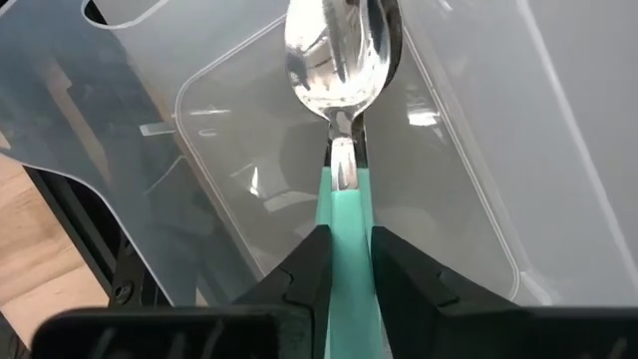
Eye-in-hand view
I need to know if the spot at (147, 290) is closer than 5.4 centimetres to the camera. Format: JSON -> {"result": false}
Could you tell me how far apart the spot at (159, 79) and the spot at (460, 230) really are? (in centimetres) Format: JSON -> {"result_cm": 17}
Need to know the nearer one: the spot at (334, 130) or the spot at (318, 329). Format: JSON -> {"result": "spot at (318, 329)"}
What distance separates the spot at (129, 259) from the camera? (in centimetres) Format: JSON -> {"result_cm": 13}
Is the spot at (159, 79) or is the spot at (602, 87) the farther one from the camera? Format: JSON -> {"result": "spot at (159, 79)"}
